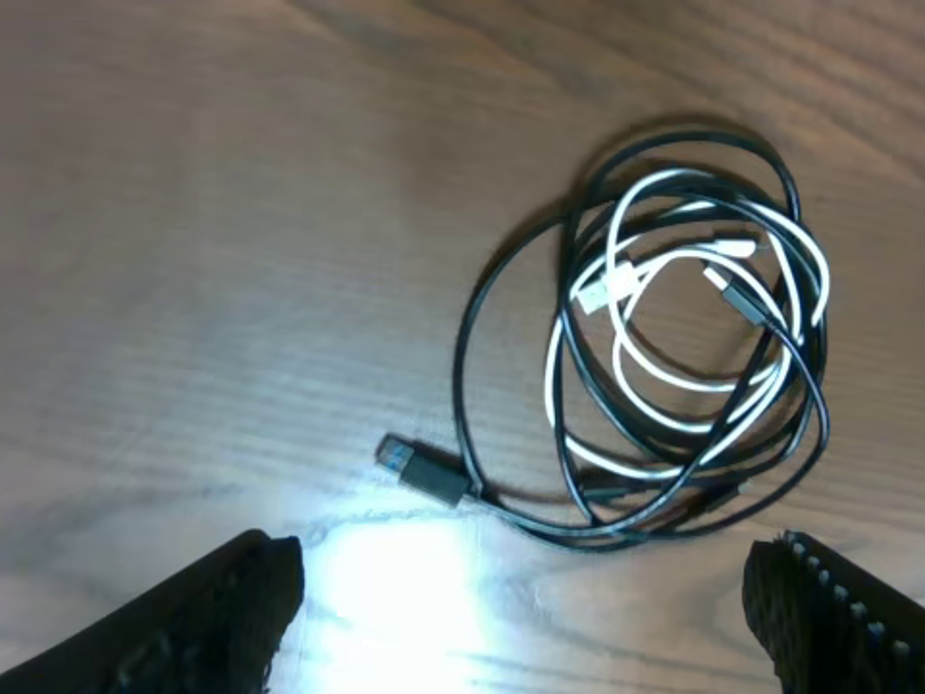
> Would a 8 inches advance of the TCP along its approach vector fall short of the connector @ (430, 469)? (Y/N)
N
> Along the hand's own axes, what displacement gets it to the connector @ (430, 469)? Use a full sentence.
The gripper should go 1.6 inches to the left, 3.6 inches down and 5.7 inches forward.
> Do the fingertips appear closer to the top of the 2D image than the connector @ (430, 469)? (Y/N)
N.
